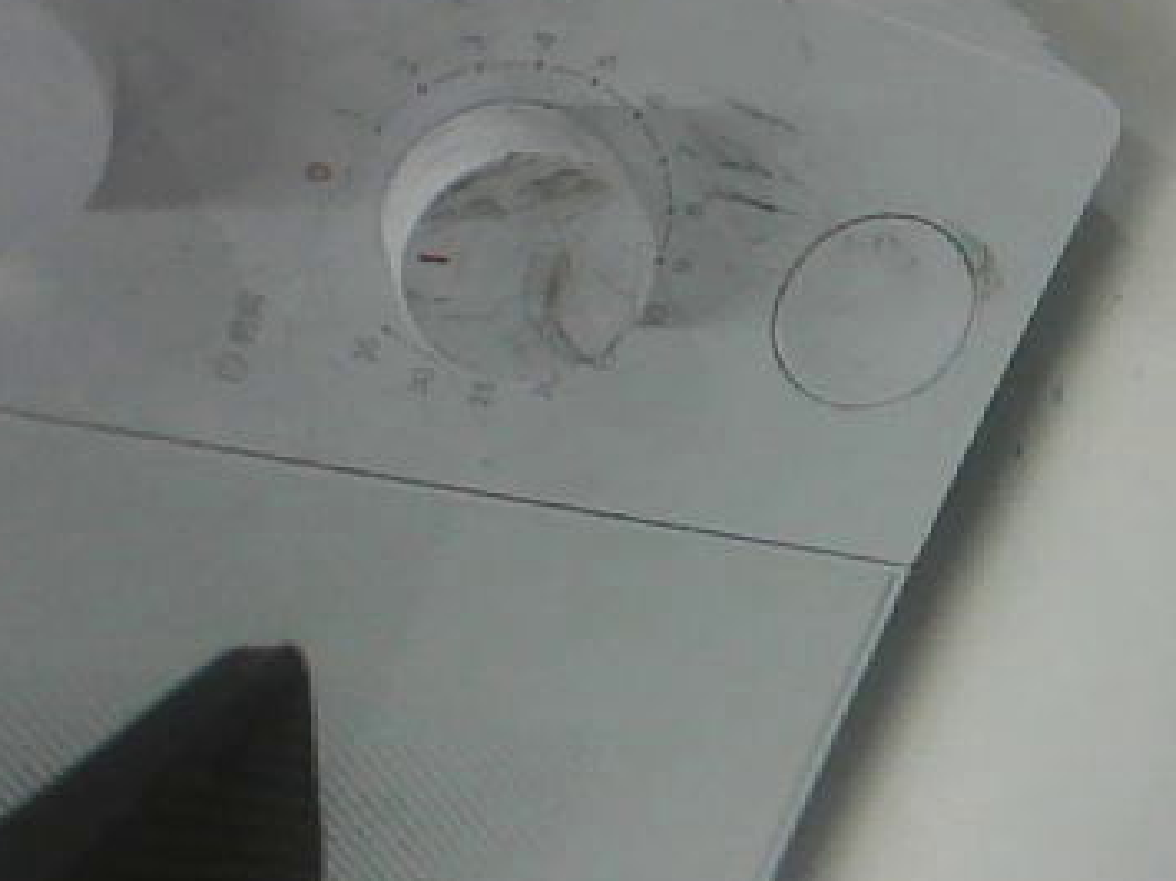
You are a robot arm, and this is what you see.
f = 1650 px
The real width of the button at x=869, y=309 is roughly 3 centimetres.
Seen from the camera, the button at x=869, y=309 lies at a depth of 27 centimetres.
